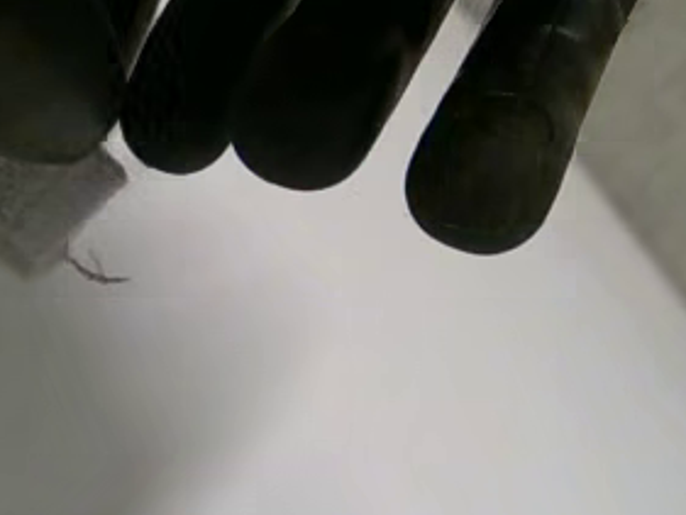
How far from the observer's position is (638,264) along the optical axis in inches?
25.01

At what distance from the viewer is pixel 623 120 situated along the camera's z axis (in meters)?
0.658

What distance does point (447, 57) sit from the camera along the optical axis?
0.599 m

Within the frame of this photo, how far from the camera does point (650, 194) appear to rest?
65.9cm
